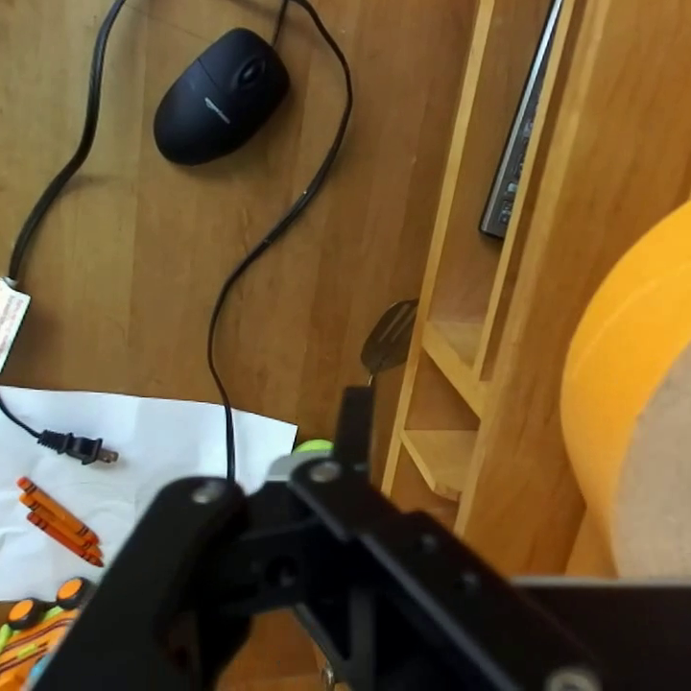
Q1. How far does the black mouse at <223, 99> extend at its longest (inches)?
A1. 4.2

